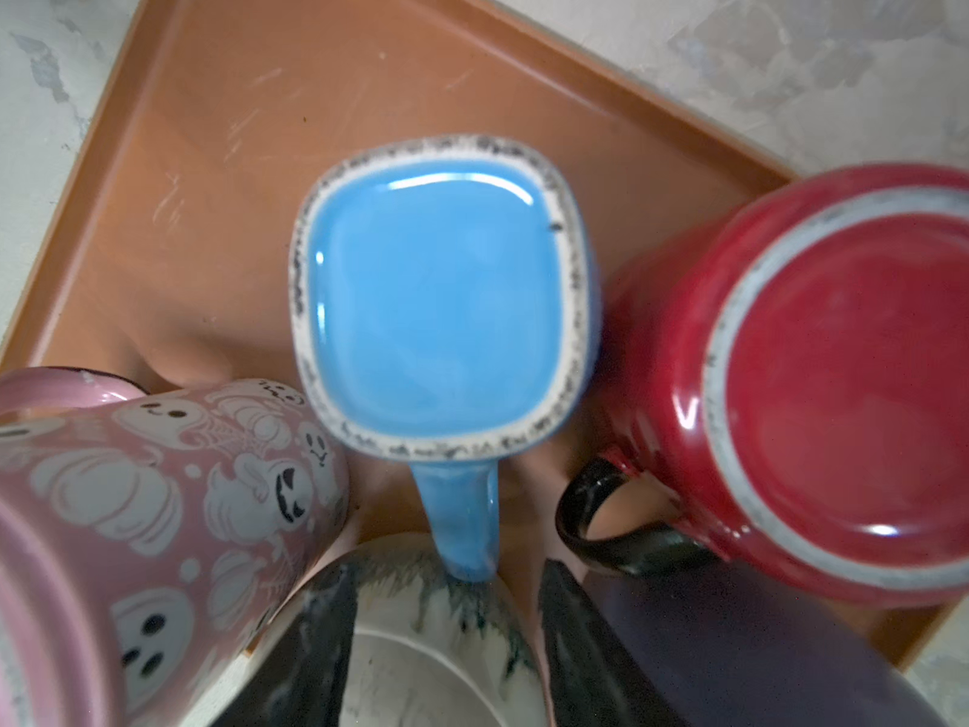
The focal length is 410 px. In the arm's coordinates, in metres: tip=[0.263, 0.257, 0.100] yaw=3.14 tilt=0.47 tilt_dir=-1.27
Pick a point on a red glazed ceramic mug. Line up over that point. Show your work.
Red glazed ceramic mug: pixel (817, 367)
Where the gripper would land: (451, 563)
Offset right in the image ~ 0.075 m
Offset up in the image ~ 0.049 m
Image right, in the arm's axes = (cos(yaw), sin(yaw)) = (cos(3.14), sin(3.14)) = (-1.000, 0.002)
Image up, in the arm's axes = (-sin(yaw), cos(yaw)) = (-0.002, -1.000)
Move = offset right * image right + offset up * image up = 0.075 * (-1.000, 0.002) + 0.049 * (-0.002, -1.000) = (-0.075, -0.049) m
New position = tip + move = (0.263, 0.257) + (-0.075, -0.049) = (0.188, 0.208) m
Distance to move = sqrt((-0.075)**2 + (-0.049)**2) = 0.090 m
Lined up before moving (within 0.02 m)? 0.090 >= 0.02, so no
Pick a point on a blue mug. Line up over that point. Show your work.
Blue mug: pixel (446, 309)
Where the gripper would land: (451, 563)
Offset right in the image ~ 0.005 m
Offset up in the image ~ 0.058 m
Image right, in the arm's axes = (cos(yaw), sin(yaw)) = (cos(3.14), sin(3.14)) = (-1.000, 0.002)
Image up, in the arm's axes = (-sin(yaw), cos(yaw)) = (-0.002, -1.000)
Move = offset right * image right + offset up * image up = 0.005 * (-1.000, 0.002) + 0.058 * (-0.002, -1.000) = (-0.005, -0.058) m
New position = tip + move = (0.263, 0.257) + (-0.005, -0.058) = (0.258, 0.199) m
Distance to move = sqrt((-0.005)**2 + (-0.058)**2) = 0.058 m
Lined up before moving (within 0.02 m)? 0.058 >= 0.02, so no
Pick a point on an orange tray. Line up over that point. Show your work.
Orange tray: pixel (248, 92)
Where the gripper would land: (451, 563)
Offset right in the image ~ -0.098 m
Offset up in the image ~ 0.159 m
Image right, in the arm's axes = (cos(yaw), sin(yaw)) = (cos(3.14), sin(3.14)) = (-1.000, 0.002)
Image up, in the arm's axes = (-sin(yaw), cos(yaw)) = (-0.002, -1.000)
Move = offset right * image right + offset up * image up = -0.098 * (-1.000, 0.002) + 0.159 * (-0.002, -1.000) = (0.098, -0.159) m
New position = tip + move = (0.263, 0.257) + (0.098, -0.159) = (0.361, 0.098) m
Distance to move = sqrt(0.098**2 + (-0.159)**2) = 0.187 m
Lined up before moving (within 0.02 m)? 0.187 >= 0.02, so no
